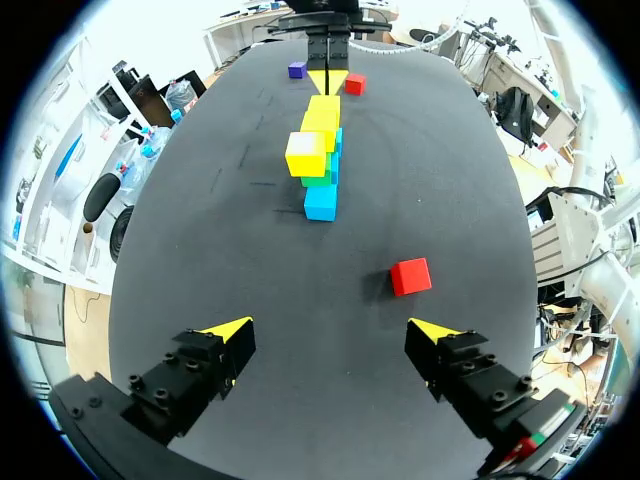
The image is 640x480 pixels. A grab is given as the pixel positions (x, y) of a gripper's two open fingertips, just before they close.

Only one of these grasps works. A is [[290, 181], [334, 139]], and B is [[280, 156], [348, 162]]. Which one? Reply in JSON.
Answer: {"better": "B", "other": "finger_hits_object"}

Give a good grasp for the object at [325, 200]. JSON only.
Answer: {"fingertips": [[286, 143], [355, 147]]}

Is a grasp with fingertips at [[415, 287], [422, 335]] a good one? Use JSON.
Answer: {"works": false, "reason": "finger_hits_object"}

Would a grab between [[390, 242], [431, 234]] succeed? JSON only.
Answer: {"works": false, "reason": "misses"}

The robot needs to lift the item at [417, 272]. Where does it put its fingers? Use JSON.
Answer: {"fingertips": [[403, 255], [412, 303]]}

